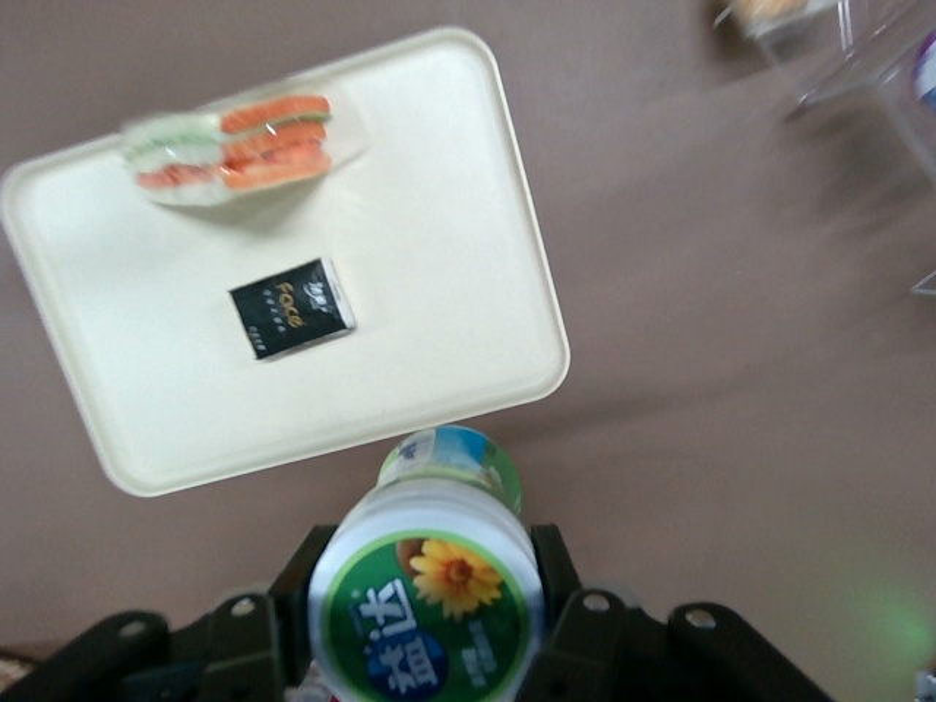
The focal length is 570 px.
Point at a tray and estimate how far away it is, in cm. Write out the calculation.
Pixel: (427, 230)
Opposite edges: (55, 351), (529, 200)
Size in pixels = √((529 − 55)² + (351 − 200)²) = 497 px
True size ≈ 38.8 cm
Distance = focal length × true size ÷ size in pixels = 570 × 38.8 ÷ 497 = 44.5 cm
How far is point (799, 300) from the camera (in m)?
0.410
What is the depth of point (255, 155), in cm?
33.5
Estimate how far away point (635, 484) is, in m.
0.441
